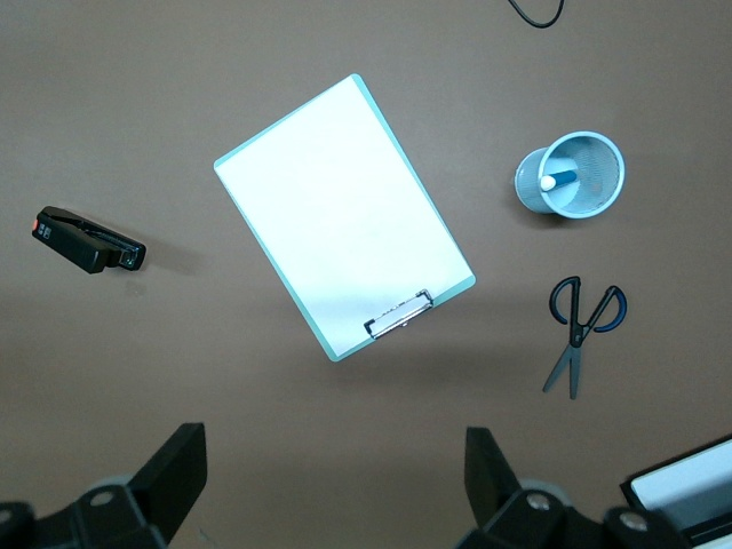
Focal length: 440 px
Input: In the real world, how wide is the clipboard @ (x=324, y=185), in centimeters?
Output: 22.2
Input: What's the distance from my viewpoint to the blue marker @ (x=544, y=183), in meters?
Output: 0.451
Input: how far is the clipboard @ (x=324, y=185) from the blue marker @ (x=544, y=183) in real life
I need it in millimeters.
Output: 268
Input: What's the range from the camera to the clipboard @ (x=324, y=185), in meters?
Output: 0.573
